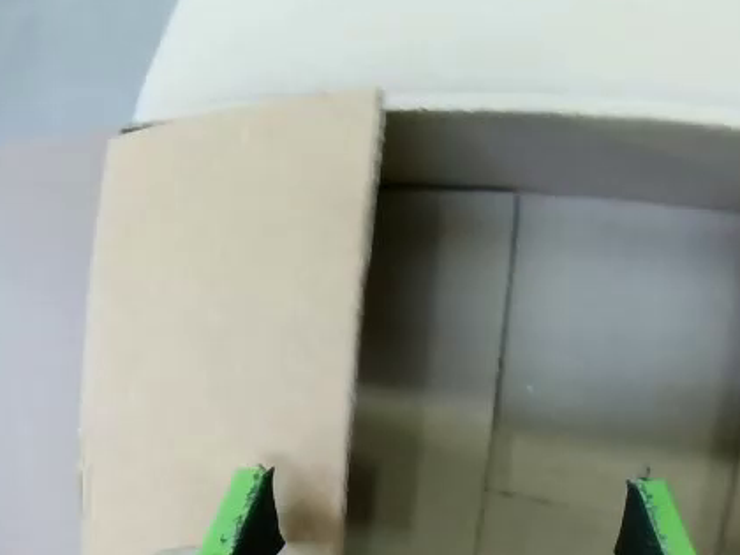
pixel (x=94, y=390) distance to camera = 18.8 centimetres.
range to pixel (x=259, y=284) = 16.0 centimetres.
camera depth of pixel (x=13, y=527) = 37.1 centimetres.
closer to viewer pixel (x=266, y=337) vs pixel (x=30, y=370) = Pixel (x=266, y=337).
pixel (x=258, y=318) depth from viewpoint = 16.0 centimetres.
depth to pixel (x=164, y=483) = 17.0 centimetres.
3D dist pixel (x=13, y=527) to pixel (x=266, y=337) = 34.5 centimetres.
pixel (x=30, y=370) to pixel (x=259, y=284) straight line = 28.5 centimetres.
